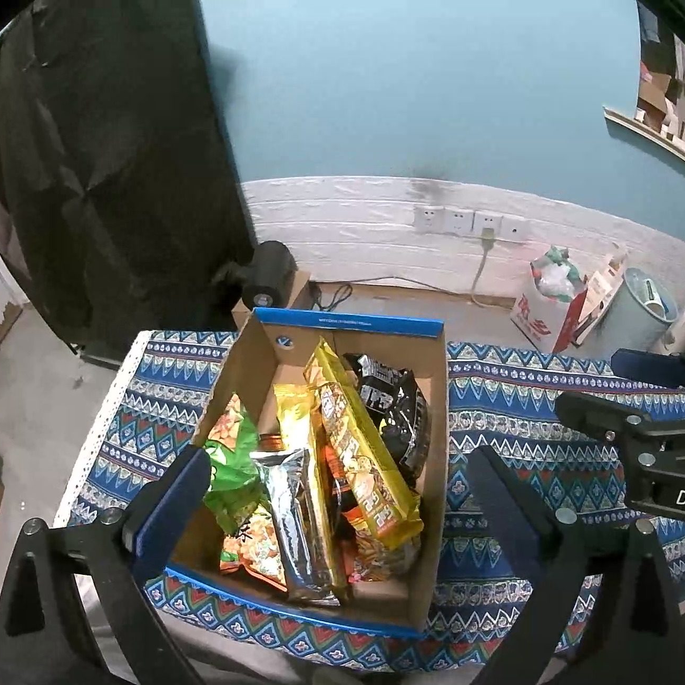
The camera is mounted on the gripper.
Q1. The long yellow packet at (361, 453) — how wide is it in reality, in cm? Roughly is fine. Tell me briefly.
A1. To fit around the long yellow packet at (361, 453), the fingers should spread 4 cm.

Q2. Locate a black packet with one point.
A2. (392, 411)

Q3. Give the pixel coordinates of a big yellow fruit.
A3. I can't answer that: there isn't a big yellow fruit in the photo.

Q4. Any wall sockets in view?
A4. Yes.

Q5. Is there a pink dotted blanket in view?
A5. No.

